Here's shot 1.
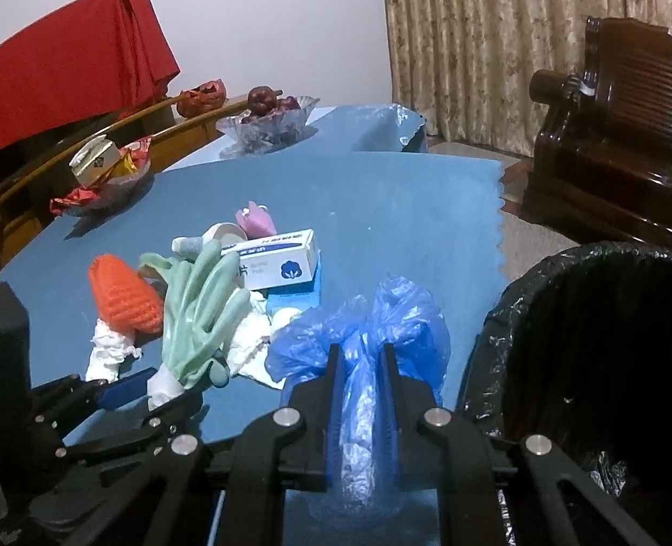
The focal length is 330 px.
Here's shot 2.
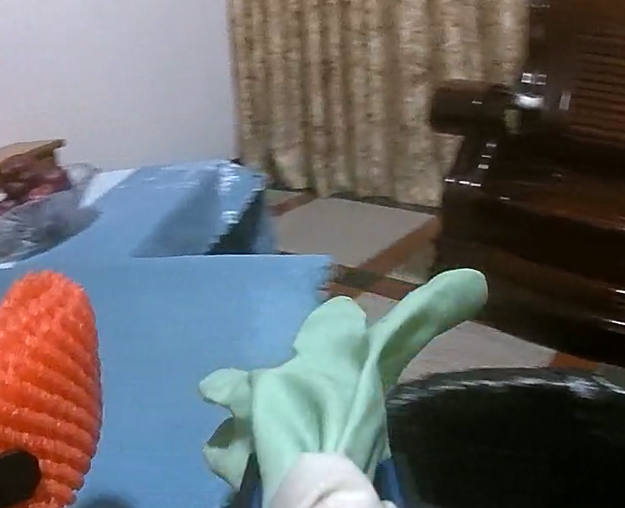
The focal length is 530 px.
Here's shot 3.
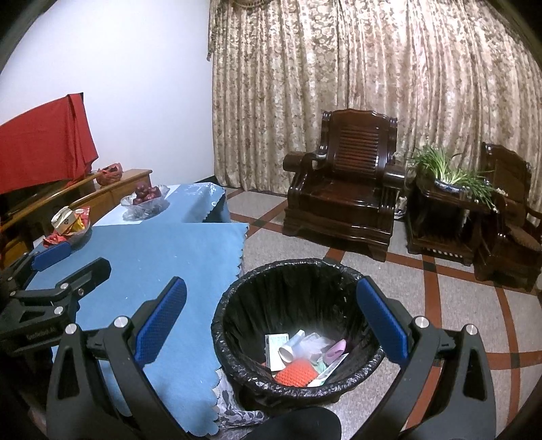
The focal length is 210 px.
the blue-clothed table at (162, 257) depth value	22.7 inches
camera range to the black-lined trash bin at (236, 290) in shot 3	16.7 inches
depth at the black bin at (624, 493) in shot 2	10.8 inches
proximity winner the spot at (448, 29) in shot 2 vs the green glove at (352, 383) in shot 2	The green glove at (352, 383) in shot 2
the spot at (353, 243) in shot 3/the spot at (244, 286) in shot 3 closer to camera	The spot at (244, 286) in shot 3
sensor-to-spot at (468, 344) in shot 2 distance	50.0 inches
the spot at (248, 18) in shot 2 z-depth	98.0 inches
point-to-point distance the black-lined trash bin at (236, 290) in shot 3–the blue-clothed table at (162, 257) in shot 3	12.1 inches
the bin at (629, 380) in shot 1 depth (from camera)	9.5 inches
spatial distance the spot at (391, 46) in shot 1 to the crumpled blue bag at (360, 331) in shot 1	107.2 inches
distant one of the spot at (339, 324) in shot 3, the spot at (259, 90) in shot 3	The spot at (259, 90) in shot 3
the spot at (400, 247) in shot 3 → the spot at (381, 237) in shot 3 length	13.2 inches
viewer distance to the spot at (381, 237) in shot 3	47.8 inches
